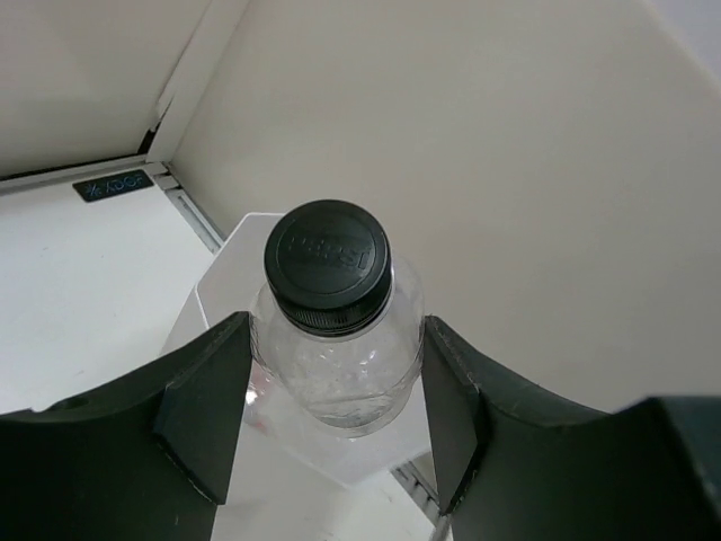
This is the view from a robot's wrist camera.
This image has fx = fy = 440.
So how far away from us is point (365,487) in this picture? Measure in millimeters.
607 millimeters
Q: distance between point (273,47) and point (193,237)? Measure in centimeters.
28.4 centimeters
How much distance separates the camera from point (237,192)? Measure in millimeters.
688 millimeters
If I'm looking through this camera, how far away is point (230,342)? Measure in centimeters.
12.2 centimeters
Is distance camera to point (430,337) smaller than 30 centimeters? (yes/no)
Yes
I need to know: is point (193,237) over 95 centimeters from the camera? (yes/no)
No
